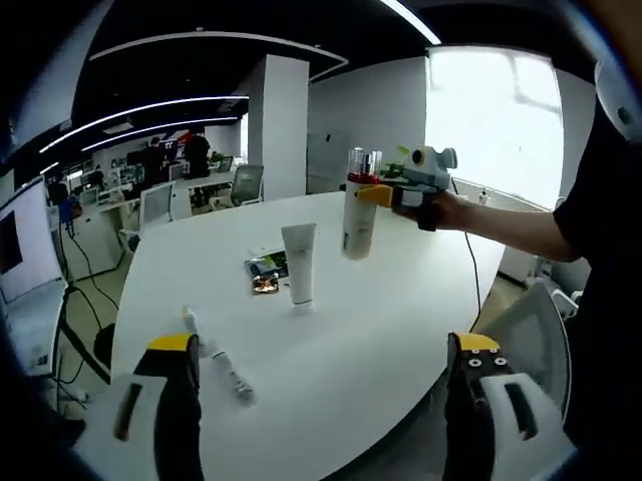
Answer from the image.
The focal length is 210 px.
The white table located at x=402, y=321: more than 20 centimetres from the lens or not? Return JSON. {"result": true}
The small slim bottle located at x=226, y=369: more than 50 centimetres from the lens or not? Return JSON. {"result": false}
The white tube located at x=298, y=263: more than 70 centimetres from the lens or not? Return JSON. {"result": false}
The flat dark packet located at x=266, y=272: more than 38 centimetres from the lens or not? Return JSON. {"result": true}
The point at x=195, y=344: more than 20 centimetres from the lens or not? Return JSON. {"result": false}
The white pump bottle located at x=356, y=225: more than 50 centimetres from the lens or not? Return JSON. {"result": false}
